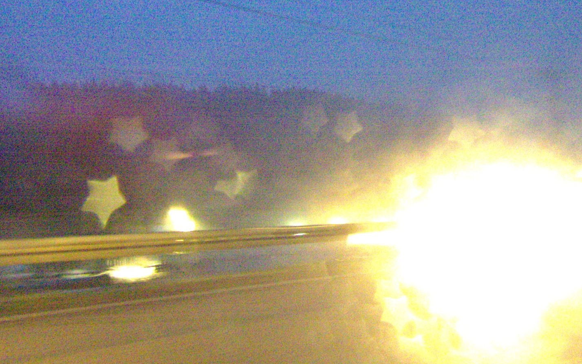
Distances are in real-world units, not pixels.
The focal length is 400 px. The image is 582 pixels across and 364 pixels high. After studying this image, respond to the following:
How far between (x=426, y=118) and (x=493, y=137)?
1545 mm

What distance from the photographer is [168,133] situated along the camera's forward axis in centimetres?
2250

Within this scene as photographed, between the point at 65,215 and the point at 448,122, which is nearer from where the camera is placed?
the point at 448,122

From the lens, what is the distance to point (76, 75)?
68.2 ft

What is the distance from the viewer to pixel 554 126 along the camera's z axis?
708 inches

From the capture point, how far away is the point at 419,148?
9883mm

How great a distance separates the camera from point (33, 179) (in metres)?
23.5

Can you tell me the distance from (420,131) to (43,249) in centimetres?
816

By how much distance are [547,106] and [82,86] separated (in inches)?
896

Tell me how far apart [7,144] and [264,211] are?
21.1m

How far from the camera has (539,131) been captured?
722 inches

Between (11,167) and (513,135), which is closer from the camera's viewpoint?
(513,135)

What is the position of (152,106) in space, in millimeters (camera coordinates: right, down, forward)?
(-7442, -3860, 21637)

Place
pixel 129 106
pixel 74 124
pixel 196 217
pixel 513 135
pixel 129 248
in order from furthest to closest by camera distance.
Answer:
pixel 129 106 > pixel 74 124 > pixel 513 135 > pixel 196 217 > pixel 129 248

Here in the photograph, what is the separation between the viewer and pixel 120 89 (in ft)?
70.5

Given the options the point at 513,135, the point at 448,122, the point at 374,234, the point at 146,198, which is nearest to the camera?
the point at 374,234

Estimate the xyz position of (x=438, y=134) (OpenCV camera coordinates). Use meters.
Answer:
(3.60, -1.11, 9.75)

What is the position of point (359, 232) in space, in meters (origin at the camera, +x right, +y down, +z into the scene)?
(1.32, 0.95, 7.73)

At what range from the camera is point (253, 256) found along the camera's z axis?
26982mm

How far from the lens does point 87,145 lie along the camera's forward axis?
2360 centimetres

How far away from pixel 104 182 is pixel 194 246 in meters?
19.0

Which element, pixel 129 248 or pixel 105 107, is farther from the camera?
pixel 105 107

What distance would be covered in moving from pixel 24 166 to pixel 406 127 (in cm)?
2079
